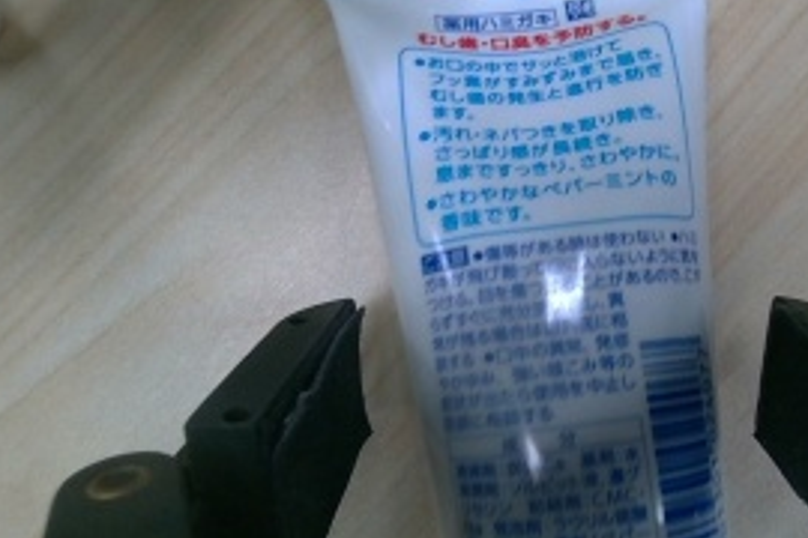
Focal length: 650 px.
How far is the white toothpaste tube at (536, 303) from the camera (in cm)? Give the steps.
Real size ≈ 4.5 cm
Endpoints: (400, 310), (711, 296)
Apparent size = sqrt((711 - 400)^2 + (310 - 296)^2) = 311 px
Distance = focal length * real size / apparent size = 650 * 4.5 / 311 = 9.4 cm
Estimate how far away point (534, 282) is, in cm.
9.1
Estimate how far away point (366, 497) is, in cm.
11.6
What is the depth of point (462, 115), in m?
0.10
